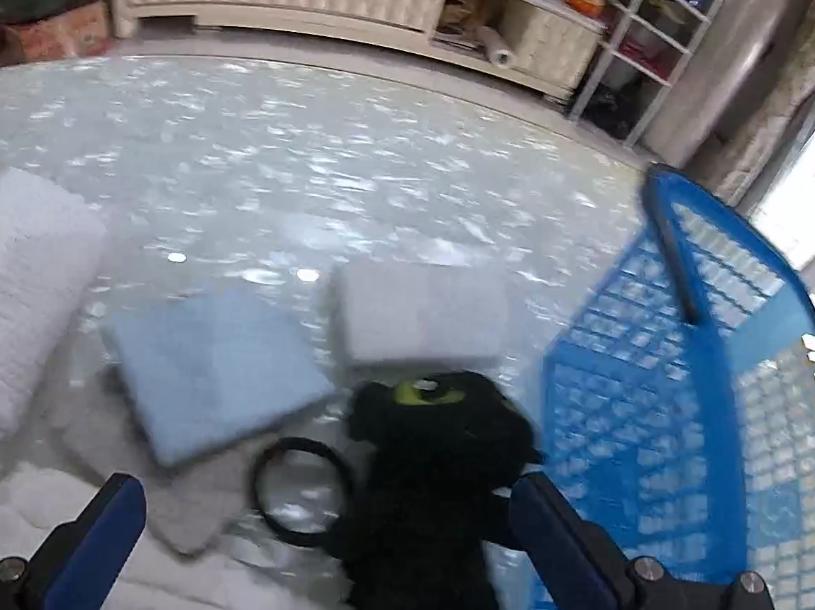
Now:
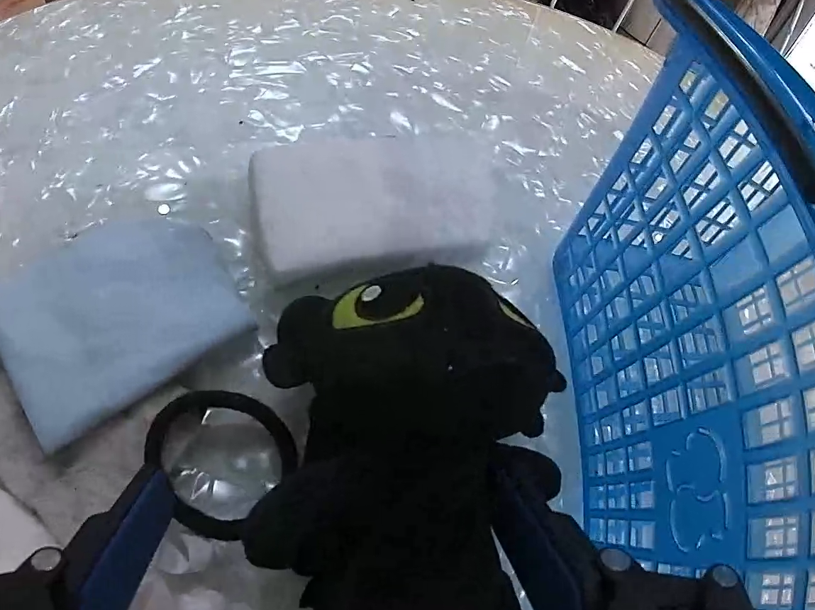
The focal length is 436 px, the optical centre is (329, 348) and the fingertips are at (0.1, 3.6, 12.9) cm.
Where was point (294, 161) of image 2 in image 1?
[370, 277]
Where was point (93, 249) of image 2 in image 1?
[206, 312]
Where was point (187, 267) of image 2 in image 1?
[283, 342]
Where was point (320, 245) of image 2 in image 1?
[387, 345]
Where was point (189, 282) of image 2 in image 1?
[285, 354]
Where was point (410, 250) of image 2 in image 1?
[446, 355]
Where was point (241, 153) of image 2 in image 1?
[321, 256]
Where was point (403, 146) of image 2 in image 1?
[448, 271]
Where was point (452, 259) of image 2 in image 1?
[474, 365]
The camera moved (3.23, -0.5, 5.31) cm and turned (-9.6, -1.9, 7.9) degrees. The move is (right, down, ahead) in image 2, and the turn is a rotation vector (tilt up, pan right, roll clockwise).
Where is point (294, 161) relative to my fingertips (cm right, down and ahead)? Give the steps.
In image 1: (370, 277)
Lens distortion: small
Corrected for the turn = (370, 277) rotated by (9.6, 1.9, -7.9) degrees = (371, 193)
Parallax in x = 371 − 294 = 77 px
Pixels from centre = 371 − 329 = 42 px
Depth = (focal length × move right − pixels from centre × move ahead) ÷ parallax = (436 × 3.23 − 42 × 5.31) ÷ 77 = (1408.28 − 223.02) ÷ 77 = 1185.26 ÷ 77 = 15.4 cm
Right of the camera ≈ -1.3 cm
Down from the camera ≈ -7.1 cm
From the fingertips = (right, down, depth) − fingertips = (-1.3, -7.1, 15.4) − (0.1, 3.6, 12.9) = (-1.4, -10.7, 2.5) cm
Is that point where the fingertips would close? no
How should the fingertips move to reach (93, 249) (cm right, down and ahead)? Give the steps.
In image 1: (206, 312)
Lens distortion: too large to triangulate
Depth ≈ 13.9 cm
Right of the camera ≈ -8.6 cm
Down from the camera ≈ -3.6 cm
From the fingertips = (right, down, depth) − fingertips = (-8.6, -3.6, 13.9) − (0.1, 3.6, 12.9) = (-8.7, -7.2, 1.0) cm
Is that point where the fingertips would close? no
